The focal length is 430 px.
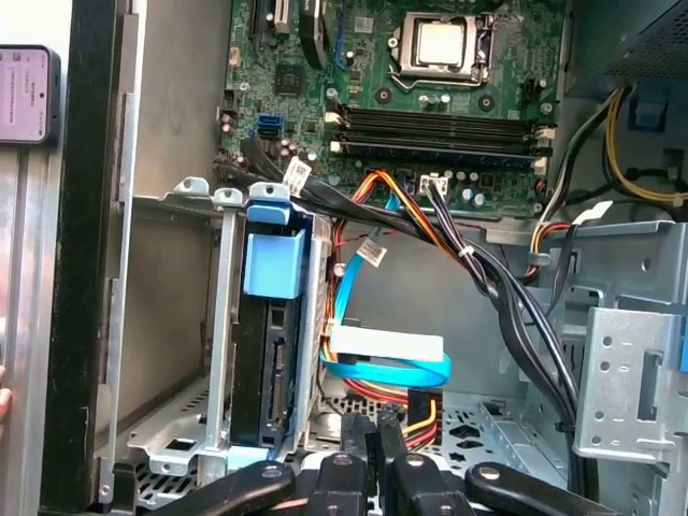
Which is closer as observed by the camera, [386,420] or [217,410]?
[386,420]

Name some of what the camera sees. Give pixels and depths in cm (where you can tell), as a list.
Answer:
- blue flat cable (387, 371)
- disk (270, 367): 18.6 cm

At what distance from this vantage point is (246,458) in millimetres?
178

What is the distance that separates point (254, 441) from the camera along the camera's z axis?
0.186m

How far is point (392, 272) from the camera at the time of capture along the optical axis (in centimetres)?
33.7

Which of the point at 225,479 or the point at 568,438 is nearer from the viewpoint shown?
the point at 225,479

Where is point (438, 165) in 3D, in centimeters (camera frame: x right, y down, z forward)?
(6.9, -7.2, 31.2)

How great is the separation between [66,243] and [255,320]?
8.1 cm

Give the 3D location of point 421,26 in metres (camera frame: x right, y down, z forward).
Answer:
(0.057, -0.172, 0.306)

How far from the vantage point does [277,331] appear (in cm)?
18.6

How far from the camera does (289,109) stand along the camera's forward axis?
0.317 m

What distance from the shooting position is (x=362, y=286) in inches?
13.31

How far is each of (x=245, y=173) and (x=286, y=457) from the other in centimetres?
16.6

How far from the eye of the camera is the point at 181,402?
0.796 ft

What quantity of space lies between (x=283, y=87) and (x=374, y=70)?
2.72 inches

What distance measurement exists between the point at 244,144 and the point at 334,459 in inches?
8.84

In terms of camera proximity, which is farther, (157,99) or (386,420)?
(157,99)

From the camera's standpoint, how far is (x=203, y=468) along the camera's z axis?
0.615ft
